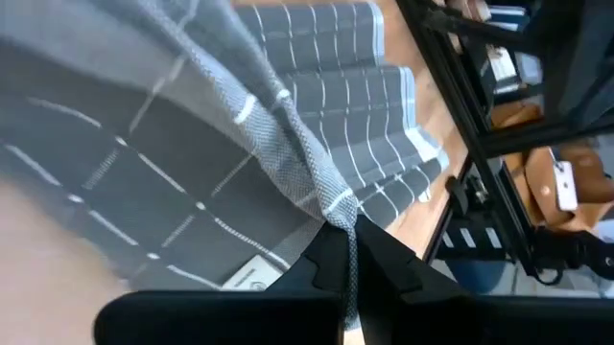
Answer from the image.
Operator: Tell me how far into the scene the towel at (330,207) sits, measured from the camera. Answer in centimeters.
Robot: It's 10cm away.
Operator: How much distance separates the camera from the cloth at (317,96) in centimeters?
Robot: It's roughly 26cm from the lens.
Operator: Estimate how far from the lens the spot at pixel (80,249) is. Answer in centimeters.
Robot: Maybe 16cm.
